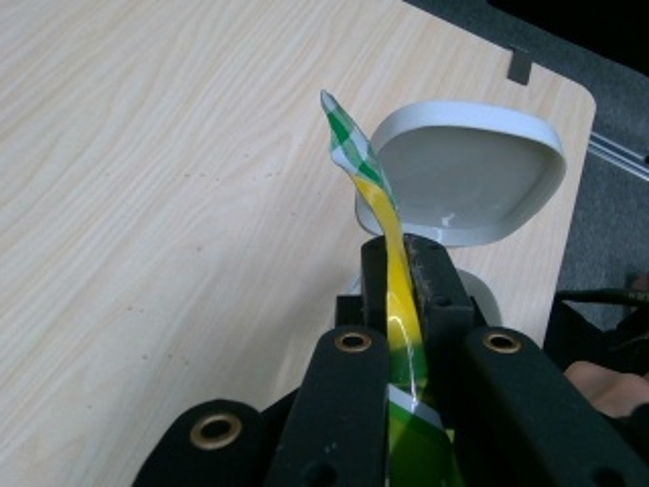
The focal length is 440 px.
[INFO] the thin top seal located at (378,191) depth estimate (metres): 0.107
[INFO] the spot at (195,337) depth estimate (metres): 0.277
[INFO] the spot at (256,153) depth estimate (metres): 0.341
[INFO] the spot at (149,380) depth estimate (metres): 0.265
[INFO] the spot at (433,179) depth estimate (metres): 0.175
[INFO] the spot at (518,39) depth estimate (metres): 1.387
